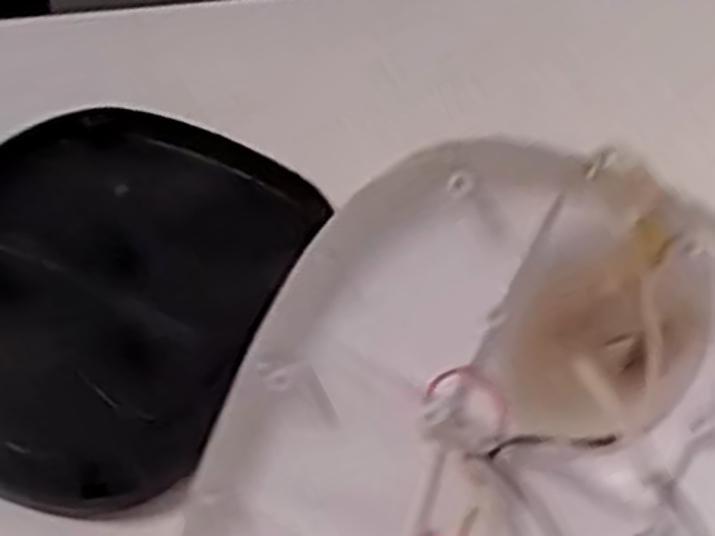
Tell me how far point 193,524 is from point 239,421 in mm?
42

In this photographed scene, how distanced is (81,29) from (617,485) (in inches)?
18.02

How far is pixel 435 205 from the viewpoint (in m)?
0.328

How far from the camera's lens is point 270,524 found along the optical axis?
35.6 cm

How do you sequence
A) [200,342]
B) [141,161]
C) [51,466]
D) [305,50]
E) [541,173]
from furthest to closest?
[305,50] → [141,161] → [200,342] → [51,466] → [541,173]

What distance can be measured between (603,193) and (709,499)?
9.9cm

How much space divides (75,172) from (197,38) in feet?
0.521

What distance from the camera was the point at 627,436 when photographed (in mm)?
345

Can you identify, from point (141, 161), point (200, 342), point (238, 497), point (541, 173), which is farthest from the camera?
point (141, 161)

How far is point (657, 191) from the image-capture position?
0.987 feet

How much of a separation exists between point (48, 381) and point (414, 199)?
209 mm

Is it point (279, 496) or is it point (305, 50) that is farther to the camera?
point (305, 50)

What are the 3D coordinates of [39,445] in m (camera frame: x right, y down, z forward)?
(-0.129, 0.072, 0.431)

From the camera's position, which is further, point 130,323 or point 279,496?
point 130,323

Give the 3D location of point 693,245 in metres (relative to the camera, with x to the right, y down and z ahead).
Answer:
(0.098, -0.007, 0.311)

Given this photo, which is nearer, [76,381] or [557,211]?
[557,211]

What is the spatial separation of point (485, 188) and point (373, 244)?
4.1cm

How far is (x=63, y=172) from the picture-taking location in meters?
0.541

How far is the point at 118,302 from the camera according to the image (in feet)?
1.591

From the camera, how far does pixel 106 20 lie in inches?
25.68

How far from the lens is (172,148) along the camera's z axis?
558 millimetres

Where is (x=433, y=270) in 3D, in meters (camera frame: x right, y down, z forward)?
(0.024, 0.001, 0.343)

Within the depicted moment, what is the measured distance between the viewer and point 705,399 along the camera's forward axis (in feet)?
1.075
